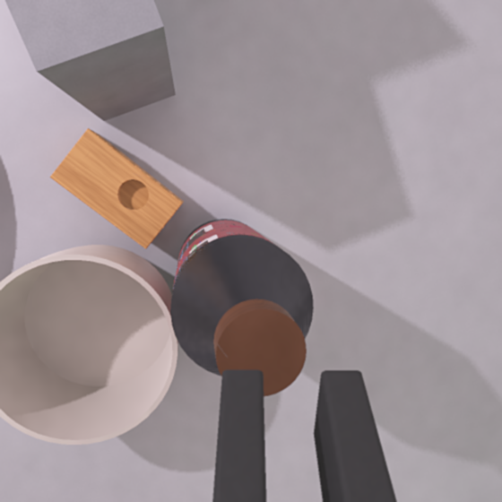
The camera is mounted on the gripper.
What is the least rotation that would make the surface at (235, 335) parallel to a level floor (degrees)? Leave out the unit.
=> 0
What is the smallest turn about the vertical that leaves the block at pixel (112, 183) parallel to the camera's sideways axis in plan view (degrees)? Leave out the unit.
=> 39
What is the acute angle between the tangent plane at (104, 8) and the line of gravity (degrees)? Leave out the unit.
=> 90
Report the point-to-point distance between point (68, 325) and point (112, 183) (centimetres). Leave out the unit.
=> 10.6
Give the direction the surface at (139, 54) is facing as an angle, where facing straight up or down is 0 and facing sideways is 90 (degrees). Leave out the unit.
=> 90
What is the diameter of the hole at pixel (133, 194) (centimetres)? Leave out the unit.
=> 1.8
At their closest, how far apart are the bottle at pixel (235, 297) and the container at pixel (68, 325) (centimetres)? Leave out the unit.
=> 0.7
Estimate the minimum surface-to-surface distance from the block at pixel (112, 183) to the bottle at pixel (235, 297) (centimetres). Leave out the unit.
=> 1.7
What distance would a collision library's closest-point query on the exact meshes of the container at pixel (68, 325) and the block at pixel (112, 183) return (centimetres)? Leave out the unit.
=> 0.9
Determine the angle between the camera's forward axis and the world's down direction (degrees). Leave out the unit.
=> 11
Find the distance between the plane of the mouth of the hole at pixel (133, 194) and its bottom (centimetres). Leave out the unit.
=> 0.7
